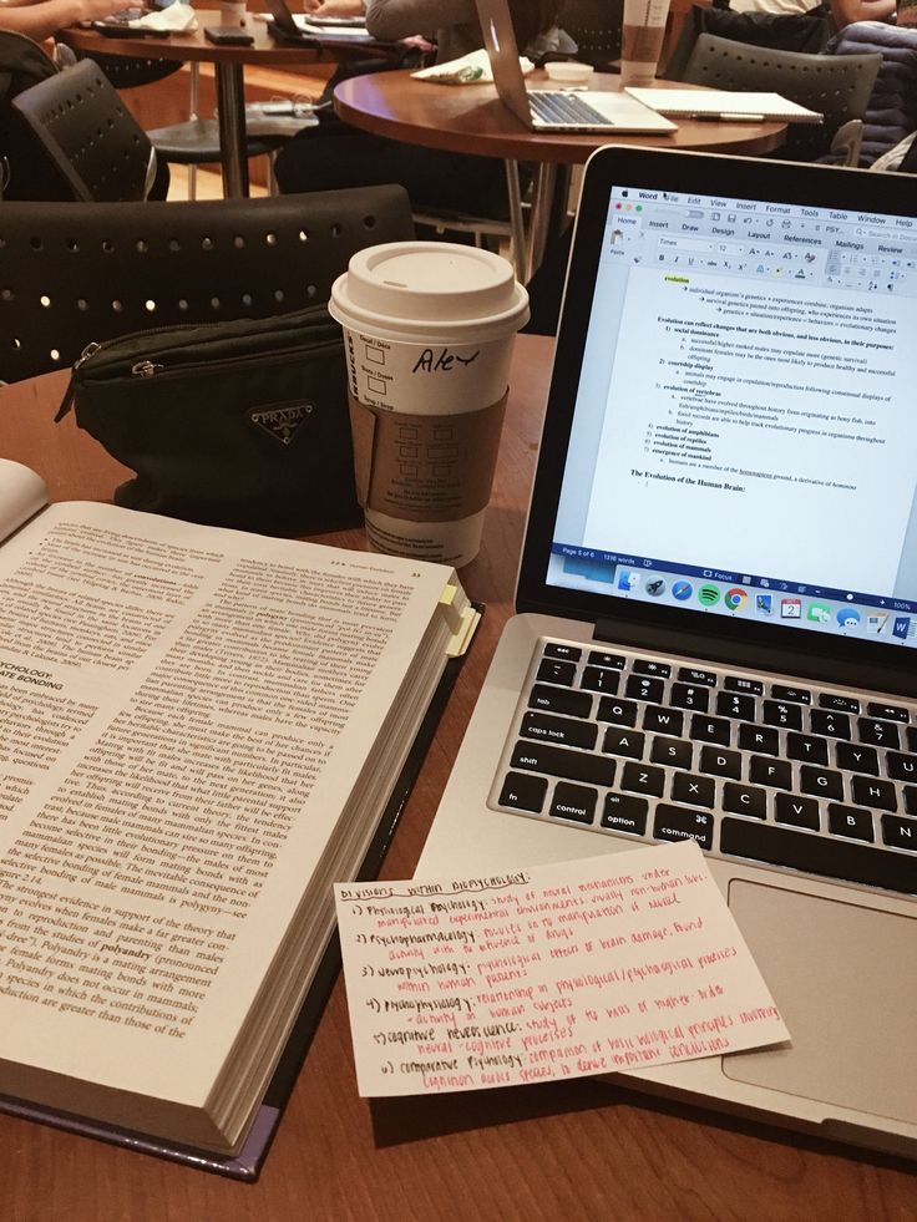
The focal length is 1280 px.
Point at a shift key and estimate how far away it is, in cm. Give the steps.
Location: (563, 762)
Edge pixels: (512, 753), (613, 772)
Apparent size = √((613 - 512)² + (772 - 753)²) = 103 px
Actual size ≈ 4.0 cm
Distance from the camera = focal length × actual size / apparent size = 1280 × 4.0 / 103 = 49.7 cm
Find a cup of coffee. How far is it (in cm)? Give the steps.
Location: (426, 389)
Edge pixels: (424, 558), (429, 242)
Apparent size = √((429 - 424)² + (558 - 242)²) = 316 px
Actual size ≈ 14.4 cm
Distance from the camera = focal length × actual size / apparent size = 1280 × 14.4 / 316 = 58.3 cm
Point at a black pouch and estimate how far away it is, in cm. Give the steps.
Location: (227, 420)
Edge pixels: (70, 385), (351, 450)
Apparent size = √((351 - 70)² + (450 - 385)²) = 288 px
Actual size ≈ 13.8 cm
Distance from the camera = focal length × actual size / apparent size = 1280 × 13.8 / 288 = 61.3 cm
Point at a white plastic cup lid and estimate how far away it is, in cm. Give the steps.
Location: (430, 294)
Edge pixels: (333, 287), (527, 299)
Apparent size = √((527 - 333)² + (299 - 287)²) = 194 px
Actual size ≈ 8.6 cm
Distance from the camera = focal length × actual size / apparent size = 1280 × 8.6 / 194 = 56.7 cm
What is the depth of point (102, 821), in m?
0.453
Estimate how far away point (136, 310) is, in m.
0.815
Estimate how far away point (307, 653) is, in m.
0.532
